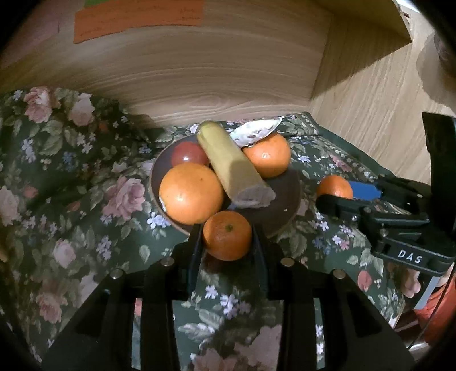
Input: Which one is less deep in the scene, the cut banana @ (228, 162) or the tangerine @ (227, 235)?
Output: The tangerine.
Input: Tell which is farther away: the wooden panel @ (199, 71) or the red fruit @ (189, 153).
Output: The wooden panel.
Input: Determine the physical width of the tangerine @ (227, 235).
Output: Around 0.030 metres.
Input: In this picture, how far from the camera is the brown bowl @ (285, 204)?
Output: Around 0.203 metres.
